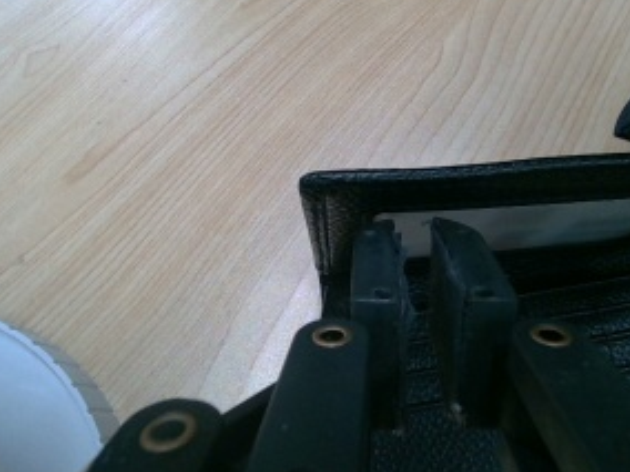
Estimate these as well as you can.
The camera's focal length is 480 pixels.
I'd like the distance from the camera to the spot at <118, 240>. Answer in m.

About 0.191 m

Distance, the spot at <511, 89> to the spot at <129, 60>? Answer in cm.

About 17.5 cm

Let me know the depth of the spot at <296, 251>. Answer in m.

About 0.186 m

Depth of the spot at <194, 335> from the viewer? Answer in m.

About 0.175 m

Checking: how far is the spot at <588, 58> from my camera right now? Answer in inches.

About 8.6 in

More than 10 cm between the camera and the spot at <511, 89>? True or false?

True

